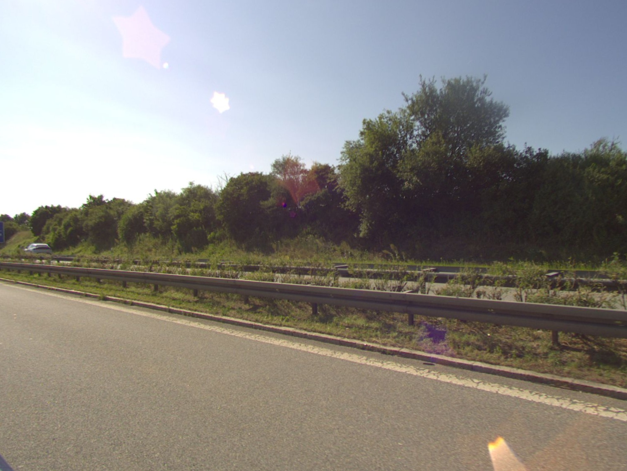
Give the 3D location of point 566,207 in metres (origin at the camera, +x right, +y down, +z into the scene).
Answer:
(12.25, -1.32, 20.25)

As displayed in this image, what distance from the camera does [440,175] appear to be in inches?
959

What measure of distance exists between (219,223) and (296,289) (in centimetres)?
3705

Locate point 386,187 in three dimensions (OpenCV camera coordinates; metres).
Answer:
(5.12, -3.26, 29.42)

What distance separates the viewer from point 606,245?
18.9 metres

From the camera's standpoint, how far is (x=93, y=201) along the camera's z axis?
240ft

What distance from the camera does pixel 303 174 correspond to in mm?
36425

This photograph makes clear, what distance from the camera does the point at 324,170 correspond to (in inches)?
1273

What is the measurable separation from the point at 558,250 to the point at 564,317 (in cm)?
1788

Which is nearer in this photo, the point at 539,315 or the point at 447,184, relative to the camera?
the point at 539,315

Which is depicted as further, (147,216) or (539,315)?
(147,216)

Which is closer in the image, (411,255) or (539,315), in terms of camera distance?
(539,315)

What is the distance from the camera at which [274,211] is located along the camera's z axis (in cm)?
3527

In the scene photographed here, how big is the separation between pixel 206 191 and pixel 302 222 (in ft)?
52.5

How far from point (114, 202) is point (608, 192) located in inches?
2462

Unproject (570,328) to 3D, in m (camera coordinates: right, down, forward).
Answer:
(2.88, 1.01, 4.68)

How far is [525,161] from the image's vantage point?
22.1 meters

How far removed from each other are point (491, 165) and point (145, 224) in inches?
1738

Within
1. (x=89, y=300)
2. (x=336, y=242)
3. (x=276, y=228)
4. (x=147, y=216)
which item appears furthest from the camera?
(x=147, y=216)

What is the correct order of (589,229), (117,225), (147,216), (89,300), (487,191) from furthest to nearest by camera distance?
1. (117,225)
2. (147,216)
3. (487,191)
4. (589,229)
5. (89,300)

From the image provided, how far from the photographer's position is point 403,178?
24.1 meters

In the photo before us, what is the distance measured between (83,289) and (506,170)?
19885mm

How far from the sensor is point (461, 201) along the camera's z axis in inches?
1004
